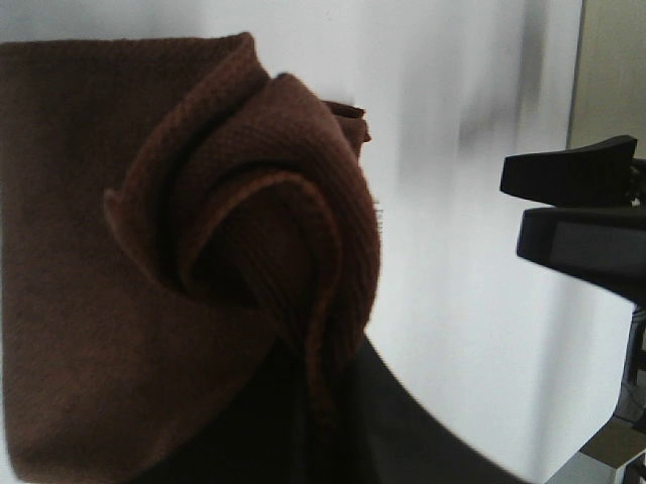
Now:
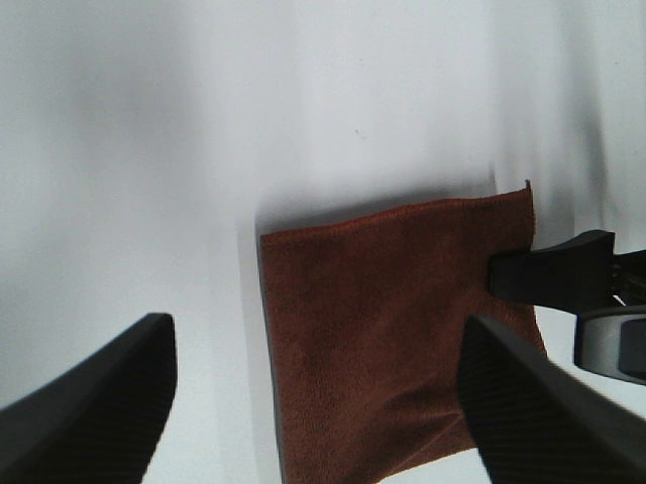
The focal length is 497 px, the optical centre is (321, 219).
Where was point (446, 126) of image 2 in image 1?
out of view
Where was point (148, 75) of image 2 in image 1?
out of view
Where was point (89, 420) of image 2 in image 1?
on the gripper
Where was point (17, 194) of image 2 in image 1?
out of view
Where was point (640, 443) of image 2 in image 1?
on the gripper
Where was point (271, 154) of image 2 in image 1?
out of view
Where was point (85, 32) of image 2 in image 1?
out of view
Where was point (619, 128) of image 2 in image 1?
[494, 28]
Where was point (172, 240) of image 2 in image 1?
out of view
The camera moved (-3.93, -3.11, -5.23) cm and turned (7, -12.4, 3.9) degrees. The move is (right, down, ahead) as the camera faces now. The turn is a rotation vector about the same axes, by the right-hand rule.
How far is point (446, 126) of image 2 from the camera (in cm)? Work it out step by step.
Match in image 1: out of view, so can't triangulate
Depth by eye ≈ 29.6 cm
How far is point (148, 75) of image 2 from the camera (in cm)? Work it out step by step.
Match in image 1: out of view, so can't triangulate
Depth by eye ≈ 21.7 cm
